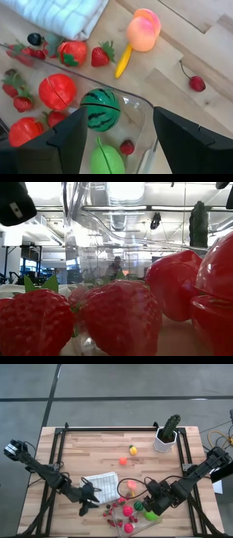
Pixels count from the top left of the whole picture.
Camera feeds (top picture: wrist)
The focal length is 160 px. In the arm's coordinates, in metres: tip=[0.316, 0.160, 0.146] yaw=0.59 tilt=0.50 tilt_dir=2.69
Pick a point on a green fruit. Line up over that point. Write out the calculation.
Green fruit: at (107, 162)
Where the gripper would land: (141, 103)
Gap right in the image: about -0.044 m
Gap up in the image: about -0.080 m
Image right, in the arm's axes = (cos(yaw), sin(yaw)) = (cos(0.59), sin(0.59)) = (0.831, 0.556)
Image up, in the arm's axes = (-sin(yaw), cos(yaw)) = (-0.556, 0.831)
Move = gap right * image right + gap up * image up = -0.044 * (0.831, 0.556) + (-0.080) * (-0.556, 0.831) = (0.008, -0.091) m
Goal = tip + move = (0.316, 0.160) + (0.008, -0.091) = (0.324, 0.069) m
Distance to move = sqrt(0.008^2 + (-0.091)^2) = 0.091 m
Lined up to begin with (within 0.02 m)? 0.091 >= 0.02, so no
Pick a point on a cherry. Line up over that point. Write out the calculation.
Cherry: at (196, 83)
Where the gripper would land: (141, 103)
Gap right in the image: about 0.080 m
Gap up in the image: about 0.030 m
Image right, in the arm's axes = (cos(yaw), sin(yaw)) = (cos(0.59), sin(0.59)) = (0.831, 0.556)
Image up, in the arm's axes = (-sin(yaw), cos(yaw)) = (-0.556, 0.831)
Move = gap right * image right + gap up * image up = 0.080 * (0.831, 0.556) + 0.030 * (-0.556, 0.831) = (0.050, 0.069) m
Goal = tip + move = (0.316, 0.160) + (0.050, 0.069) = (0.366, 0.229) m
Distance to move = sqrt(0.050^2 + 0.069^2) = 0.085 m
Lined up to begin with (within 0.02 m)? 0.085 >= 0.02, so no
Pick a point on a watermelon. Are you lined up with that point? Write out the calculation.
Watermelon: at (100, 108)
Where the gripper would land: (141, 103)
Gap right in the image: about -0.049 m
Gap up in the image: about -0.005 m
Image right, in the arm's axes = (cos(yaw), sin(yaw)) = (cos(0.59), sin(0.59)) = (0.831, 0.556)
Image up, in the arm's axes = (-sin(yaw), cos(yaw)) = (-0.556, 0.831)
Move = gap right * image right + gap up * image up = -0.049 * (0.831, 0.556) + (-0.005) * (-0.556, 0.831) = (-0.038, -0.031) m
Goal = tip + move = (0.316, 0.160) + (-0.038, -0.031) = (0.278, 0.129) m
Distance to move = sqrt((-0.038)^2 + (-0.031)^2) = 0.049 m
Lined up (within 0.02 m)? 0.049 >= 0.02, so no
